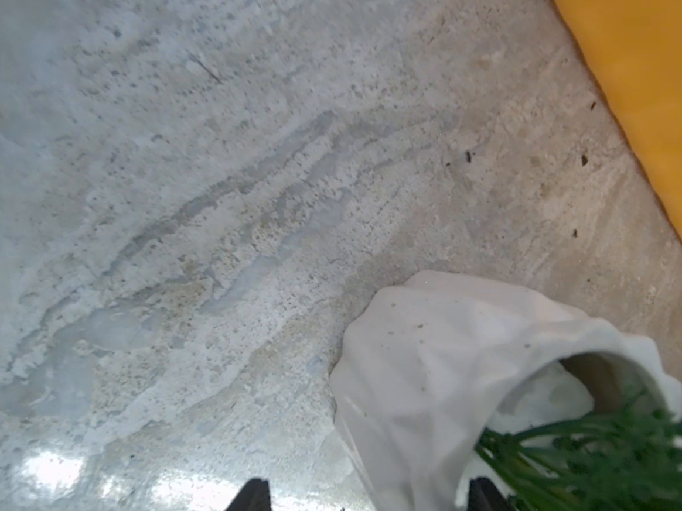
Along the camera's viewing axis, the spot at pixel (652, 201) is 7.5 inches out.
The depth of the spot at pixel (512, 208) is 6.7 inches.
The spot at pixel (241, 36) appears at a camera distance of 5.4 inches.
The actual distance between the spot at pixel (512, 208) and the spot at pixel (652, 201) is close to 3.4 inches.
The camera sees the spot at pixel (641, 39) at a depth of 5.4 inches.
From where the picture was taken, the spot at pixel (599, 13) is about 5.7 inches away.
Of the spot at pixel (654, 227) and the spot at pixel (60, 446), the lower depth value goes to the spot at pixel (60, 446).
The spot at pixel (60, 446) and the spot at pixel (599, 13) are 9.4 inches apart.
